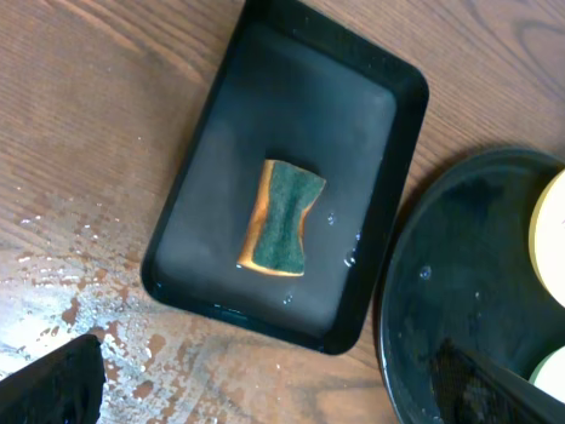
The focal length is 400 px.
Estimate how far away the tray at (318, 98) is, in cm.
35.4
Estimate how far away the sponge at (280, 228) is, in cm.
33.1
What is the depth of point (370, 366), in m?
0.377
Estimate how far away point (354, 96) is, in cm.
38.3
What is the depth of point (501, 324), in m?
0.423
